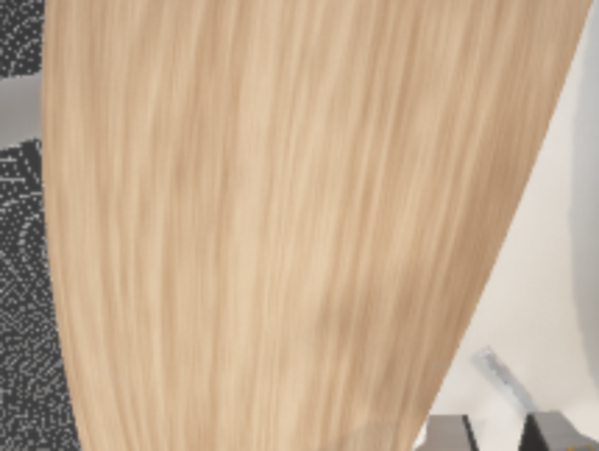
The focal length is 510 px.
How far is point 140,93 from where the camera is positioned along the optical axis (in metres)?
0.098

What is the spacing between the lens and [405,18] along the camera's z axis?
0.301ft

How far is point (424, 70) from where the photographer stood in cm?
9.5

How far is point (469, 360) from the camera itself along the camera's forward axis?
114 mm

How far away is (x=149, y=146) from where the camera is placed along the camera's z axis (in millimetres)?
101

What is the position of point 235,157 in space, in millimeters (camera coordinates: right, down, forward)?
(-13, -14, 102)

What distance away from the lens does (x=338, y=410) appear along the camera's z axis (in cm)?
12.0

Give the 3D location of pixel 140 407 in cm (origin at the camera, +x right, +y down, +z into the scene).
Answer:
(-4.2, 4.5, 12.2)

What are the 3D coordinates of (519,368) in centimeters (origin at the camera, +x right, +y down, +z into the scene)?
(5.4, 3.4, 11.4)

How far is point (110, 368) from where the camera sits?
0.388ft

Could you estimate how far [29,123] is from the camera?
0.586 meters

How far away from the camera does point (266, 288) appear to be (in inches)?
4.34
